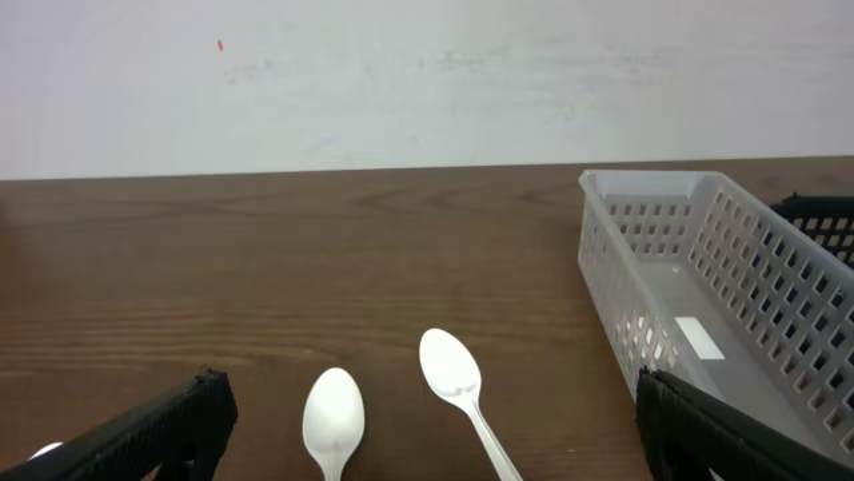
1. If the hand keeps moving straight where it points, how far until the fingertips are level with the white spoon at x=334, y=416? Give it in mm. Reply in plain English.
Counting only the direction the gripper points, the white spoon at x=334, y=416 is ahead of the jaw tips by 124 mm.
2. what correction lines the end effector up with the white spoon at x=334, y=416? horizontal and vertical
Give it in mm. Reply in plain English.
For a straight-on approach to the white spoon at x=334, y=416, shift the end effector 60 mm left and 145 mm down.
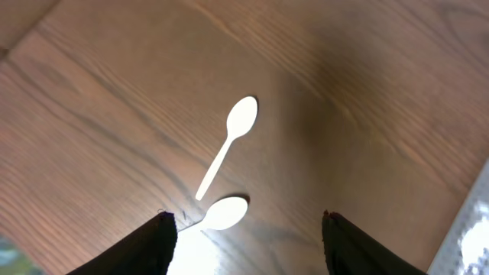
3. If the hand keeps moving straight where it points, how far until the fingertips are level with the white spoon at x=241, y=117? Give it in mm. Reply in plain English.
Counting only the direction the gripper points, the white spoon at x=241, y=117 is ahead of the jaw tips by 278 mm.
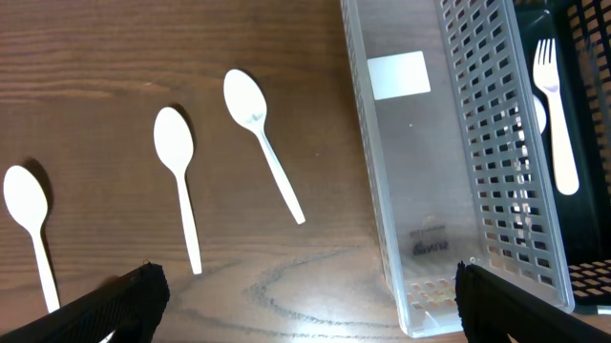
4. If the hand keeps moving straight where it points, how far until the fingertips are level with the white plastic spoon at x=24, y=194? Give it in mm. Reply in plain English.
Counting only the direction the gripper points, the white plastic spoon at x=24, y=194 is ahead of the jaw tips by 194 mm.
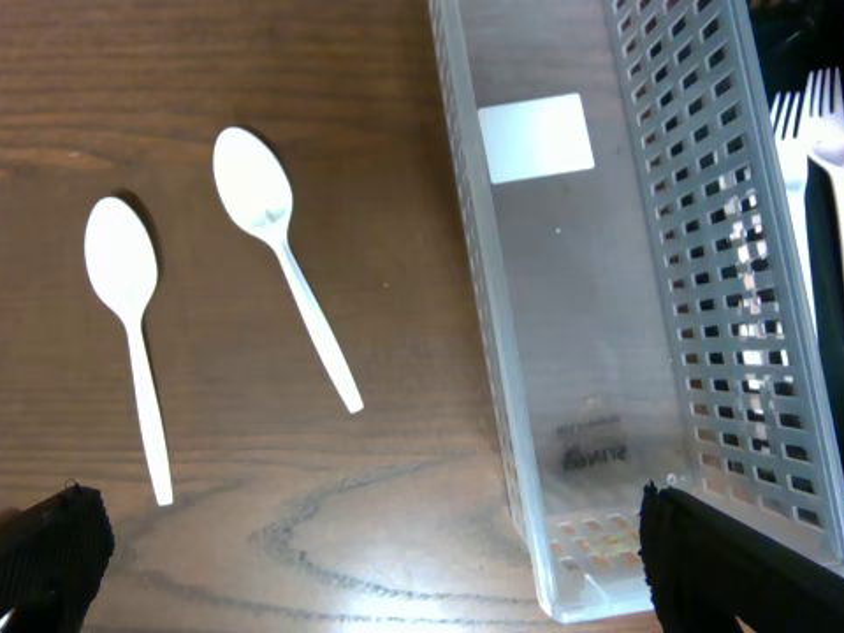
5. If the hand keeps moving straight where it points, how far until the fingertips are level with the white fork at x=823, y=122? Give it in mm. Reply in plain English.
Counting only the direction the gripper points, the white fork at x=823, y=122 is ahead of the jaw tips by 262 mm.
